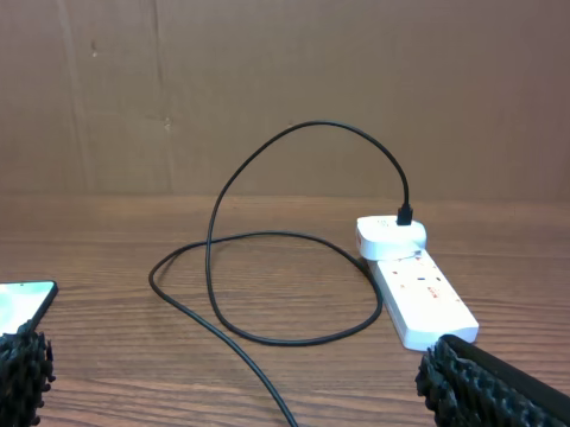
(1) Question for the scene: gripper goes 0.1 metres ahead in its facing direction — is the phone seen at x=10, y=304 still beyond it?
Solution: yes
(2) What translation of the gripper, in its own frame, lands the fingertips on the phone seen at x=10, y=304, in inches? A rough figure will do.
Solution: left 9, then down 7, then forward 9
